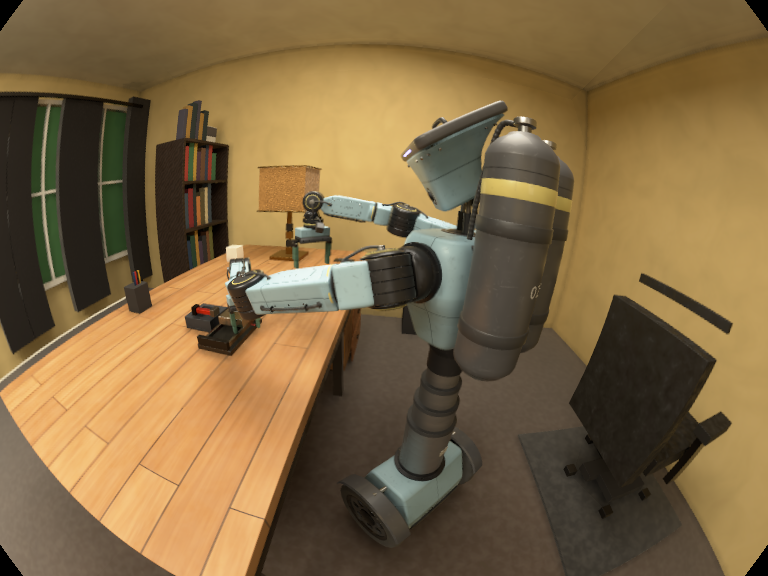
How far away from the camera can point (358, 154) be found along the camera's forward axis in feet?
7.784

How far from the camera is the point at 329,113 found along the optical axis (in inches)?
88.11

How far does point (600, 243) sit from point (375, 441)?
256.1 cm

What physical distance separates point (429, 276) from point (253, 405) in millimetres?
517

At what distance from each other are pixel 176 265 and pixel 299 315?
73.16 inches

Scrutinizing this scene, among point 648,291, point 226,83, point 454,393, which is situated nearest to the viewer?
point 454,393

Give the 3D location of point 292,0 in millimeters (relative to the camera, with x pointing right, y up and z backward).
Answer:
(-671, 2108, -1170)

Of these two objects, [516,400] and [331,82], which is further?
[331,82]

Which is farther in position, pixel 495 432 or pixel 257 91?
pixel 257 91

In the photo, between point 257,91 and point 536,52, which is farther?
point 257,91

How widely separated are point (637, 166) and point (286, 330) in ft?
9.070

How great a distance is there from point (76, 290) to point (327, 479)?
3.191 metres

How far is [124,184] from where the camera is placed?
217.2cm

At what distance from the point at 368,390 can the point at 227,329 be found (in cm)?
117.4

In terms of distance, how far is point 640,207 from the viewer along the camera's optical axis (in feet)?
4.928

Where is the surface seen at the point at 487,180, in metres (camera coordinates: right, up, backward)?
(0.174, 0.181, -0.422)

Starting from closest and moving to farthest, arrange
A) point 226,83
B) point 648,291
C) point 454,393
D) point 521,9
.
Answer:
point 454,393 → point 521,9 → point 648,291 → point 226,83

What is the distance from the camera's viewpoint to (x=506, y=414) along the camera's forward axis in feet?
5.280

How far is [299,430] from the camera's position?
560 mm

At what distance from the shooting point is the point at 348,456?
127.4 cm

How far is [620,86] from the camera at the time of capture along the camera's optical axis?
1399 mm

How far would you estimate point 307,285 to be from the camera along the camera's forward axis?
1.612 feet

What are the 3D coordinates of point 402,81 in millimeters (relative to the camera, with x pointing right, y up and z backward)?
(173, 1928, -2099)
